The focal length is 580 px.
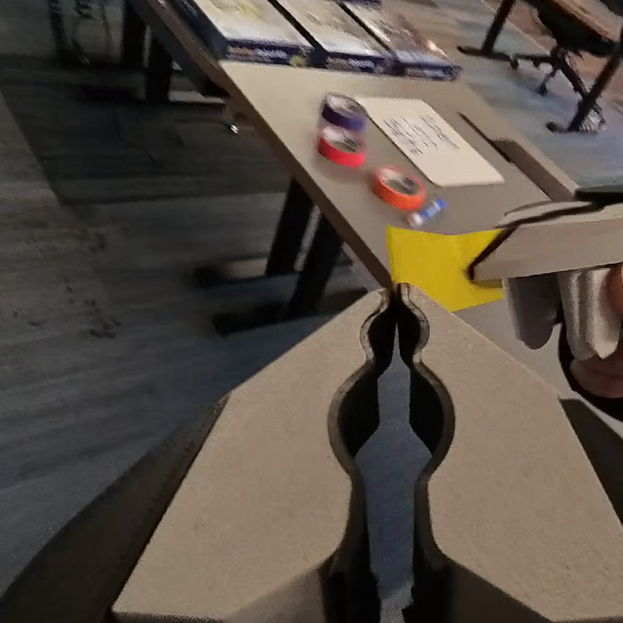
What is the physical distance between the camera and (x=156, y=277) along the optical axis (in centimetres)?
186.1

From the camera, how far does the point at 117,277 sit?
5.965 ft

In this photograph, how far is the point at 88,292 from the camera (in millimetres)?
1748

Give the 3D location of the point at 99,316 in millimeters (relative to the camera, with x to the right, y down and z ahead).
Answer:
(-550, 28, 1695)

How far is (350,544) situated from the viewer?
0.071m

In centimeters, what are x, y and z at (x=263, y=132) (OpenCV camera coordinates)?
(-7.6, -33.0, 115.8)

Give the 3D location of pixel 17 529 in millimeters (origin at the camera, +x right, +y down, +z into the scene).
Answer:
(-570, 446, 1249)

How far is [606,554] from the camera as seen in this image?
64 mm

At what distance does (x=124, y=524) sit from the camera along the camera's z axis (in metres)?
0.079

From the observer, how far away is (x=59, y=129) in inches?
88.67

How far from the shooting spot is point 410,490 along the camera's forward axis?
1.528 metres

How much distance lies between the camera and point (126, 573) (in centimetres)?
7.2
